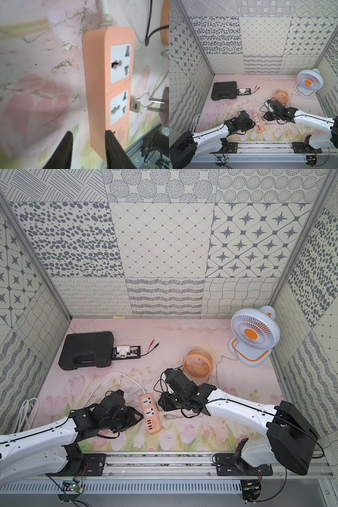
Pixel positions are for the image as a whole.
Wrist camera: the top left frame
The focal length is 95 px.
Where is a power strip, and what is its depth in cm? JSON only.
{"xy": [96, 76], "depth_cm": 9.4}
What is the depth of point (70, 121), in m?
0.111
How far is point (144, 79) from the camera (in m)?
0.218
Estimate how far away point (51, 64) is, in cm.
8.4
